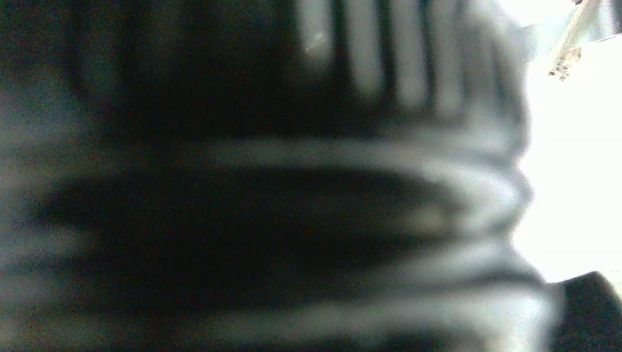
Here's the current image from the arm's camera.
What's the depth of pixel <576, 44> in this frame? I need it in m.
0.22 m, roughly.
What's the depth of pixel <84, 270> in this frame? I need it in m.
0.08 m, roughly.
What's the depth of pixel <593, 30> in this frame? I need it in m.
0.22 m, roughly.
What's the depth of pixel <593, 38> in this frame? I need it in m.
0.22 m, roughly.
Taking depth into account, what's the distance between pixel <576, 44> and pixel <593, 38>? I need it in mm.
Best guess: 9 mm.
